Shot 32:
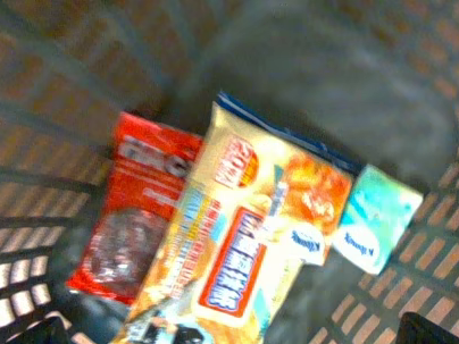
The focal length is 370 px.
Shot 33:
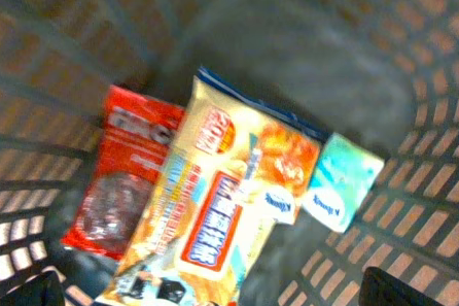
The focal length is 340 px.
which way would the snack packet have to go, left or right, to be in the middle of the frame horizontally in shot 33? Right.
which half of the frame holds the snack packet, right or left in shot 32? Left.
